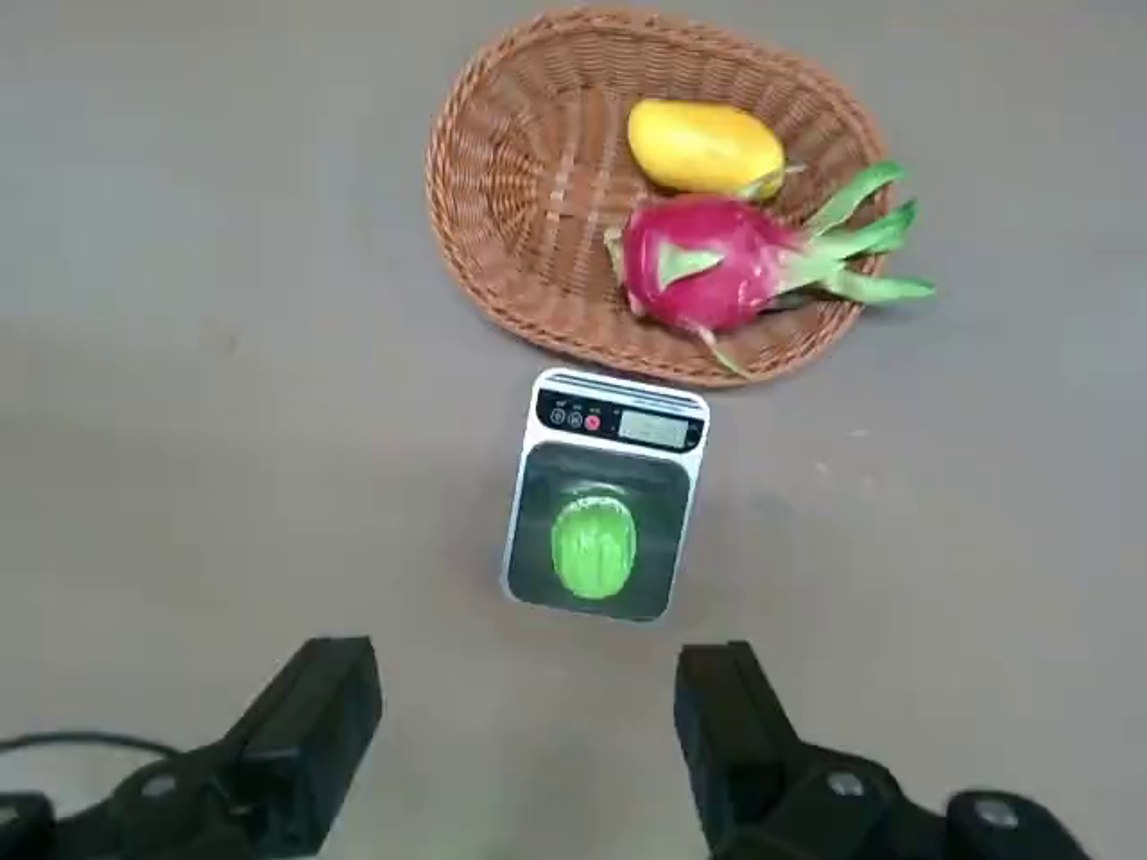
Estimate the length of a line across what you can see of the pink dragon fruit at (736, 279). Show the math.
Real span ≈ 19.9 cm
Edges: (630, 302), (902, 245)
Span in pixels = √((902 − 630)² + (302 − 245)²) = 278 px
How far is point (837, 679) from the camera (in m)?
0.626
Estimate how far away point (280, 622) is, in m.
0.632
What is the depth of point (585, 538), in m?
0.512
